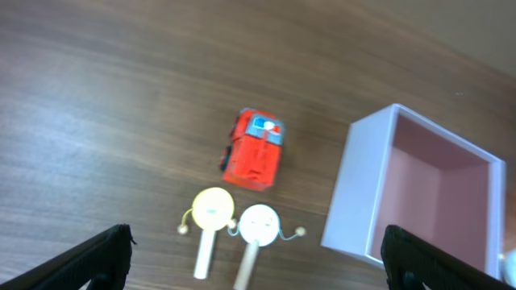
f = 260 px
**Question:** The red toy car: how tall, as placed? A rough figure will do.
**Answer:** 3 inches

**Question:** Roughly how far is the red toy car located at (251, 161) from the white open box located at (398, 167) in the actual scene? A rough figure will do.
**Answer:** 11 inches

